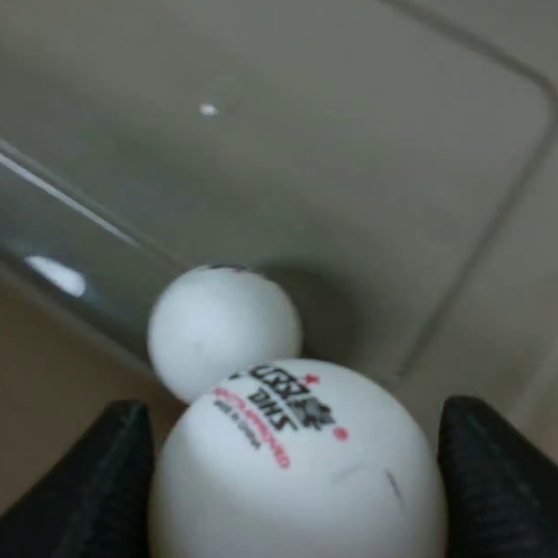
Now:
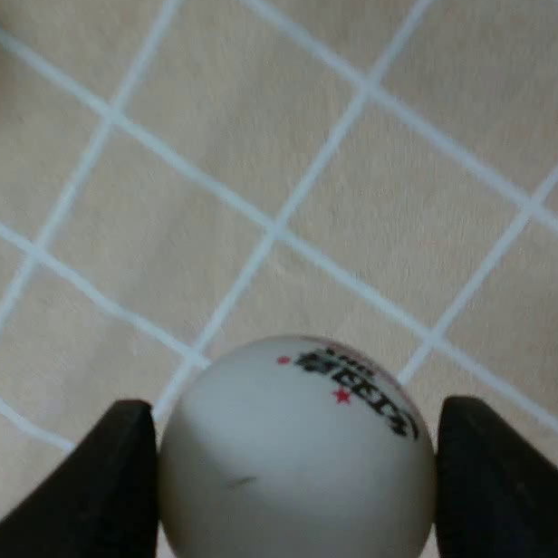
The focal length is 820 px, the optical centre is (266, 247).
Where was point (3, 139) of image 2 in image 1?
out of view
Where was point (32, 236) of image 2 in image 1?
out of view
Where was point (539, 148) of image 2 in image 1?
out of view
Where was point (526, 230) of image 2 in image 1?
out of view
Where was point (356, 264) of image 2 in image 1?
out of view
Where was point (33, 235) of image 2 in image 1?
out of view
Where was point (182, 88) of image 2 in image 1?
out of view
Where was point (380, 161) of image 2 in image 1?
out of view
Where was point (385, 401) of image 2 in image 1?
on the gripper
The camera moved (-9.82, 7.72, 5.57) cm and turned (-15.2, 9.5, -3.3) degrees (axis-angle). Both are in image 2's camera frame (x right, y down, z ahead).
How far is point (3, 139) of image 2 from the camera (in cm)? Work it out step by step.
In image 1: out of view, so can't triangulate
Estimated depth ≈ 20.2 cm
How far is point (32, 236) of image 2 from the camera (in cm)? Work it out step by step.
In image 1: out of view, so can't triangulate
Estimated depth ≈ 20.9 cm
